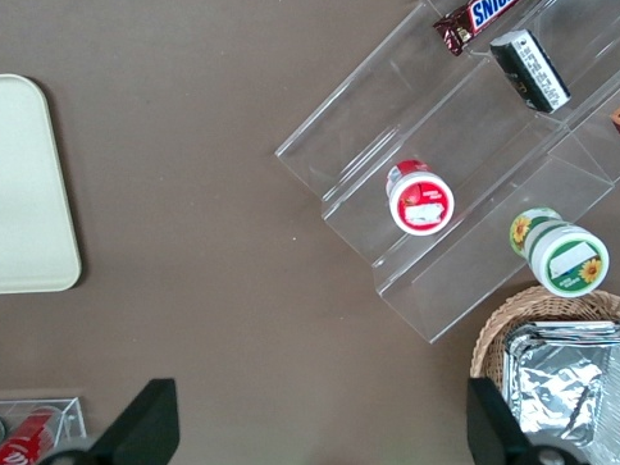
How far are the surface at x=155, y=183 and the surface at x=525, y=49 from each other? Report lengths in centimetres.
~42.2 cm
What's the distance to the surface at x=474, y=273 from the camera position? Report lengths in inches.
~20.2 in
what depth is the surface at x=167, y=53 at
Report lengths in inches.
~21.8 in
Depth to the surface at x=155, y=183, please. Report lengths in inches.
~23.8 in
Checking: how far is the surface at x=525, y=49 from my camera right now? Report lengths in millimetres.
~371 mm
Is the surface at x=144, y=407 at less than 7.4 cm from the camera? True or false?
false
